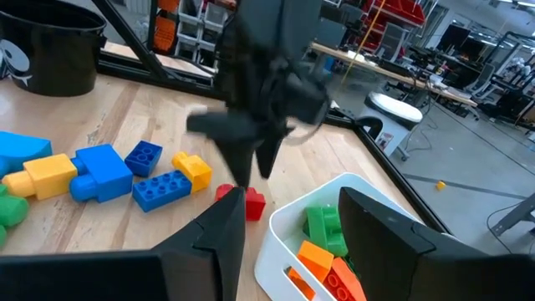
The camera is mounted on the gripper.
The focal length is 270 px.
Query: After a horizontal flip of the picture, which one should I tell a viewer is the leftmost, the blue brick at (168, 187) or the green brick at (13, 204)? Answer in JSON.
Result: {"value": "the blue brick"}
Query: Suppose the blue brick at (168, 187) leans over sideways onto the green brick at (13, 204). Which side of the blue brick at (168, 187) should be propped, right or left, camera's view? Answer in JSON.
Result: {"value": "left"}
